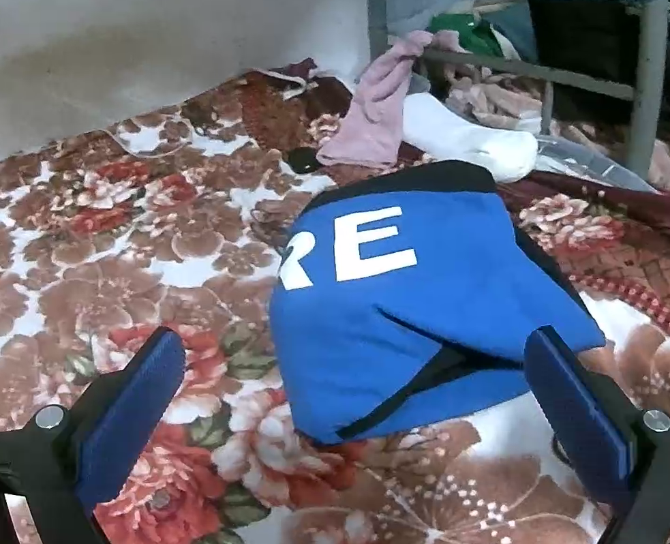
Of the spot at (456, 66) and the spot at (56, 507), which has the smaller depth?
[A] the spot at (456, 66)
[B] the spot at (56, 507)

B

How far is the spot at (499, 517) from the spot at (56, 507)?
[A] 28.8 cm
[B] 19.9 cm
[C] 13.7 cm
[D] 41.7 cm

A

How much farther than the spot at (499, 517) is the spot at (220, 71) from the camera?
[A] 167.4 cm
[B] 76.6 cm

B

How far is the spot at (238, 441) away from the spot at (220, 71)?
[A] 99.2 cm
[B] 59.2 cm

A

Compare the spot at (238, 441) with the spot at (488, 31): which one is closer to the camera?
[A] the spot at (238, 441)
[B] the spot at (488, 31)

A

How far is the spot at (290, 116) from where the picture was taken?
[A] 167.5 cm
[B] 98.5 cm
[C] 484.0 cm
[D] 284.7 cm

B

